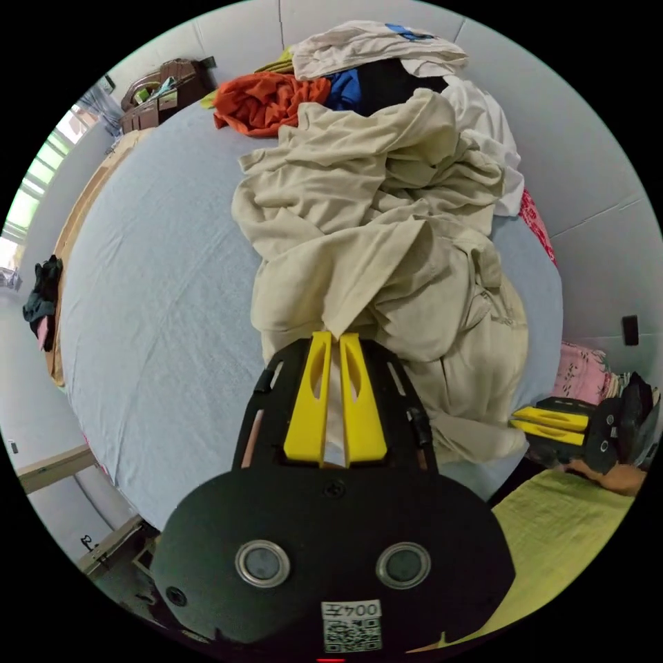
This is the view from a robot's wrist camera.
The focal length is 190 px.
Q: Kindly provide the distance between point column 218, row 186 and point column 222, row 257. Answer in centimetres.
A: About 11.4 centimetres.
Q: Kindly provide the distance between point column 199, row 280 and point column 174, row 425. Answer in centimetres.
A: About 17.4 centimetres.
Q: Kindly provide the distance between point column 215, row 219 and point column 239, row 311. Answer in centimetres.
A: About 12.4 centimetres.
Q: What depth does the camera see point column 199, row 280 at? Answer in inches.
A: Looks like 7.1 inches.
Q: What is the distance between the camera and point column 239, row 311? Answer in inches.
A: Roughly 7.1 inches.
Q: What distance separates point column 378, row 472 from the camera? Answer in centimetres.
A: The depth is 5.1 centimetres.
